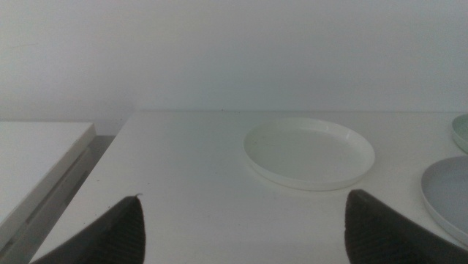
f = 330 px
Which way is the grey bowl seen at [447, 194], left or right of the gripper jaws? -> right
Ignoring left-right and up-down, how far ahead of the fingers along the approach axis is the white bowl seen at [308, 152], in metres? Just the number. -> 0.343
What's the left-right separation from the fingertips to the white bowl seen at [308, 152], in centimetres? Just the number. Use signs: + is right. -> +10.7
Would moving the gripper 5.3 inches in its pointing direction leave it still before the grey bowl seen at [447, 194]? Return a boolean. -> True
